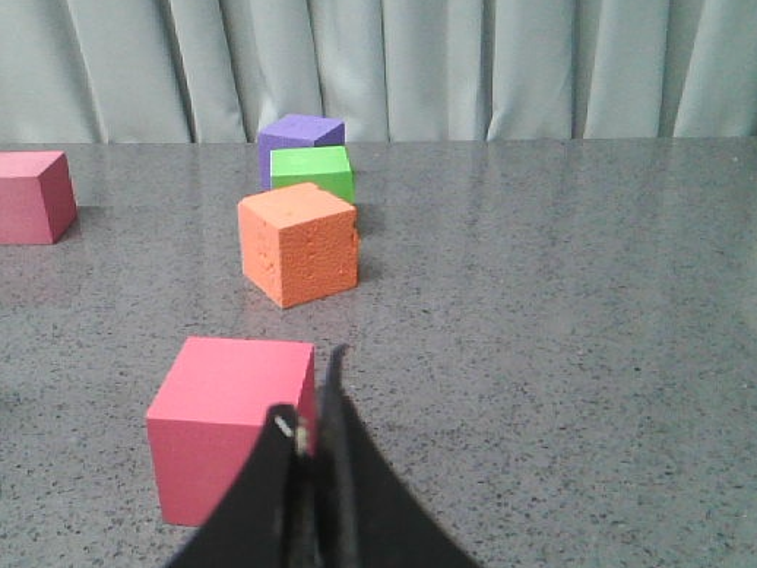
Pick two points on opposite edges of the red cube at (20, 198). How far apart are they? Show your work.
True span ≈ 7.9 cm
Opposite edges: (19, 151), (22, 243)
Apparent span = √((22 − 19)² + (243 − 151)²) = 92 px
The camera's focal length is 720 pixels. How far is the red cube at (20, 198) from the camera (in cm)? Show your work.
Depth = focal length × true span ÷ apparent span = 720 × 7.9 ÷ 92 = 61.8 cm
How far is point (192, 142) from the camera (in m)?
0.817
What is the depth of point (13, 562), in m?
0.308
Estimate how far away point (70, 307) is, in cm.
49.8
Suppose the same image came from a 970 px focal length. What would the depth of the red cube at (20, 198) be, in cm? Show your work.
Depth = focal length × true span ÷ apparent span = 970 × 7.9 ÷ 92 = 83.3 cm
